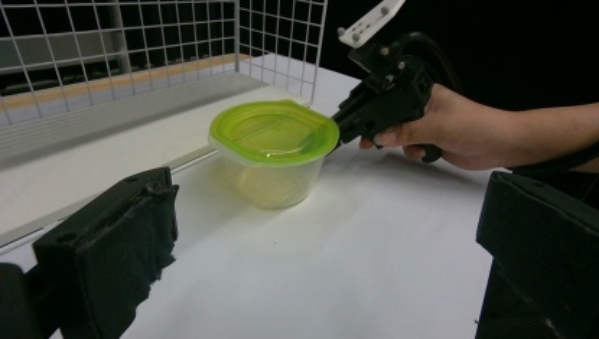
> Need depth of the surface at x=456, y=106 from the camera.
Roughly 29.0 centimeters.
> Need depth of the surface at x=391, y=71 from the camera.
Roughly 27.9 centimeters.
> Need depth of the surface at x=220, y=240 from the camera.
Roughly 23.7 centimeters.
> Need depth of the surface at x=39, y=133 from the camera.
Roughly 30.0 centimeters.
